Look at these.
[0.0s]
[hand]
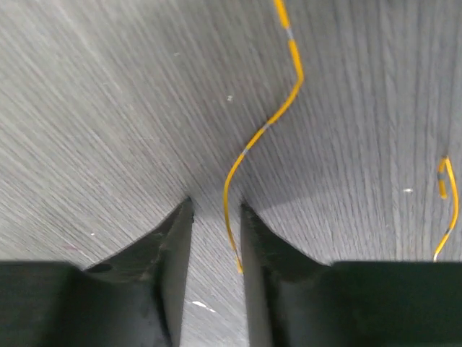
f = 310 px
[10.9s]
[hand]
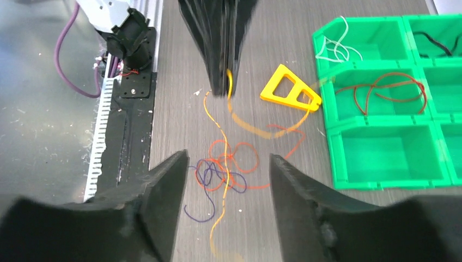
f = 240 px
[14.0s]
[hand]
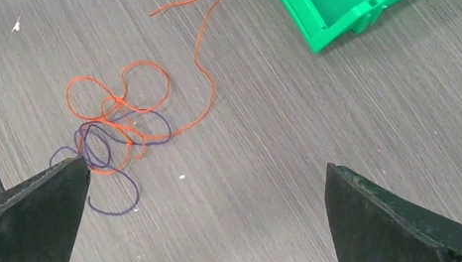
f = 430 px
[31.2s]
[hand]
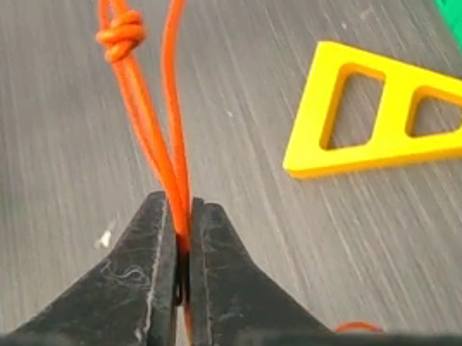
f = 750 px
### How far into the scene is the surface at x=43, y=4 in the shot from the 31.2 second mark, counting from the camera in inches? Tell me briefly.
Depth: 26.9 inches.

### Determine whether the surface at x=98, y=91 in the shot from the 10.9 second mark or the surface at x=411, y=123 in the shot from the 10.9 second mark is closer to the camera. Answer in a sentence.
It looks like the surface at x=411, y=123 in the shot from the 10.9 second mark is nearer.

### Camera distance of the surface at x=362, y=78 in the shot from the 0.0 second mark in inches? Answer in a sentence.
I'd say 4.1 inches.

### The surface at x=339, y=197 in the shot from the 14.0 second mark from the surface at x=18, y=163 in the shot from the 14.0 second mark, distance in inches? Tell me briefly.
Best guess: 17.8 inches.

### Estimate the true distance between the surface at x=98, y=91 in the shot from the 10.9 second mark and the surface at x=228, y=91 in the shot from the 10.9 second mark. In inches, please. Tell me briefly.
Roughly 19.5 inches in a straight line.

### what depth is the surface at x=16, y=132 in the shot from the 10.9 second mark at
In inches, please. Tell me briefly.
Looks like 20.8 inches.

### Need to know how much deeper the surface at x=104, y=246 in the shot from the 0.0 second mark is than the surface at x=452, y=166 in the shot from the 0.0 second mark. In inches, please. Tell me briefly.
Roughly 1.8 inches.

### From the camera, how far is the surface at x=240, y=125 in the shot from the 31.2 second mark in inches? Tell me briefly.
Roughly 21.0 inches from the viewpoint.

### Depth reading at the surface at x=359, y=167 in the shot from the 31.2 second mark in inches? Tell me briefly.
Roughly 18.8 inches.

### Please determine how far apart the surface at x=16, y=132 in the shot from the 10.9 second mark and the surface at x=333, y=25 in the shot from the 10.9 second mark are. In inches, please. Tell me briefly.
Looks like 29.7 inches.

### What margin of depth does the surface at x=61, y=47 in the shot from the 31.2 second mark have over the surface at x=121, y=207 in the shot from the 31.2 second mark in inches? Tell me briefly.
By about 3.9 inches.

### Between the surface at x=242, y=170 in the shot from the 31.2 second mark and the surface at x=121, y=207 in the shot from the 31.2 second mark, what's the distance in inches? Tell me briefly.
Looks like 3.9 inches.

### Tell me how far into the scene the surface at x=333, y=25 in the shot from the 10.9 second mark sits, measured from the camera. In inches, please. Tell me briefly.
Somewhere near 20.5 inches.

